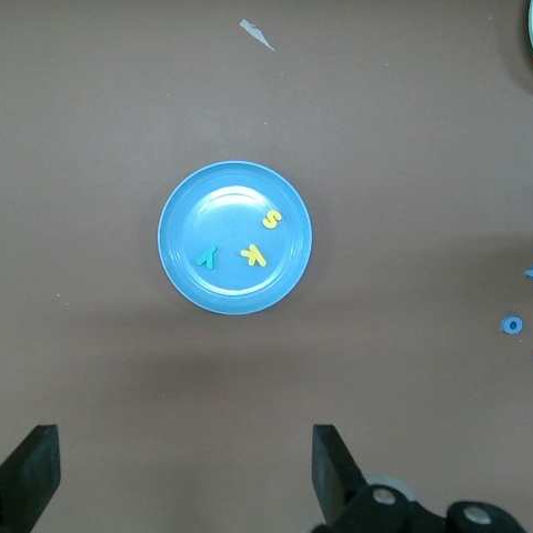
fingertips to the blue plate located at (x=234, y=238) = 42.0 cm
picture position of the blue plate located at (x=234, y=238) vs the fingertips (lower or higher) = higher
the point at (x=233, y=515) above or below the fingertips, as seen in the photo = below
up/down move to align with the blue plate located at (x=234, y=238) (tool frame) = up by 7.0 cm
